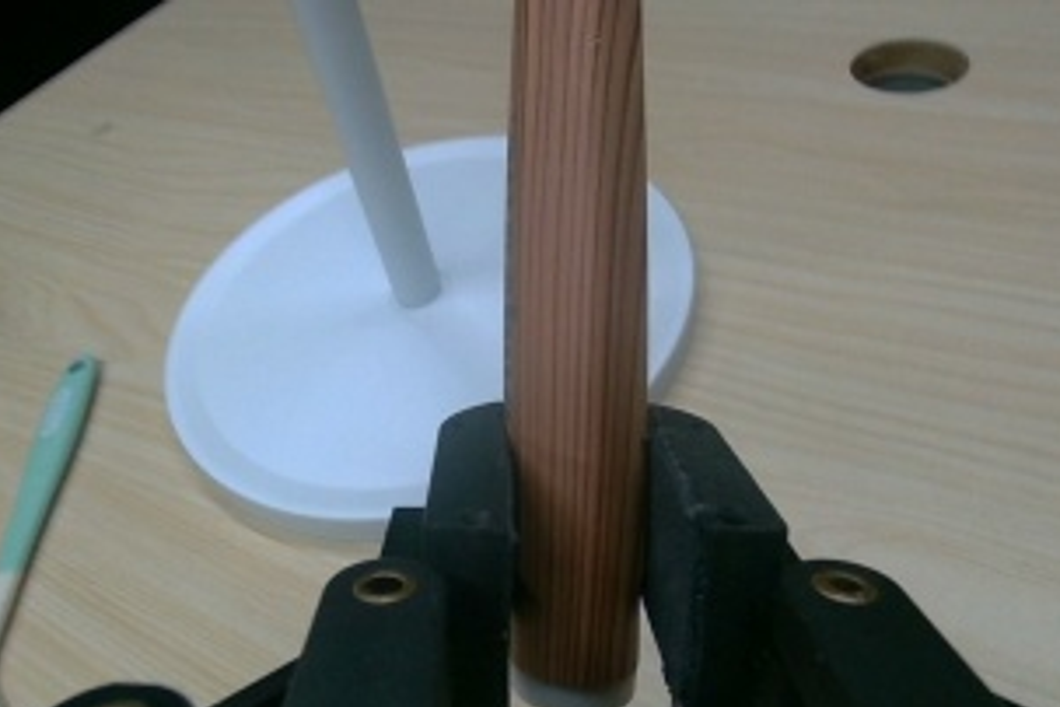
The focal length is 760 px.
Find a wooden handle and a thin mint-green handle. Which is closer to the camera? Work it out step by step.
Wooden handle: pixel (575, 134), depth ≈ 7.9 cm
Thin mint-green handle: pixel (68, 411), depth ≈ 30.0 cm
Compare the depths: 7.9 < 30.0
Closer: wooden handle
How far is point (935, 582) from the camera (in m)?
0.200
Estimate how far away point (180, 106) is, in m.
0.475
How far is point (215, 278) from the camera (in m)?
0.330
